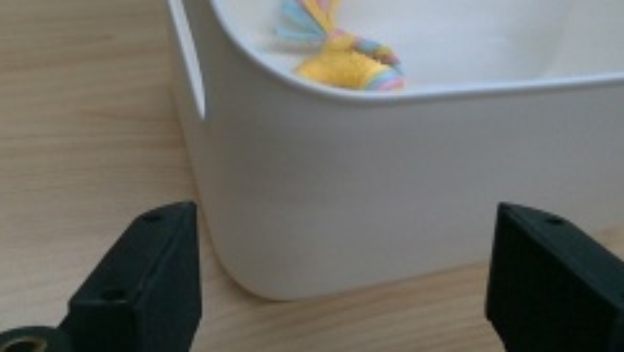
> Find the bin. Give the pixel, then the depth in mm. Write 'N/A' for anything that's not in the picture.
x=418, y=174, 180mm
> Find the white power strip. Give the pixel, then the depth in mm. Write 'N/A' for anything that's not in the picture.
N/A
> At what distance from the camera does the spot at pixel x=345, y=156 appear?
161mm.
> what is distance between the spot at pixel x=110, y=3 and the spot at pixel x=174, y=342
319mm.
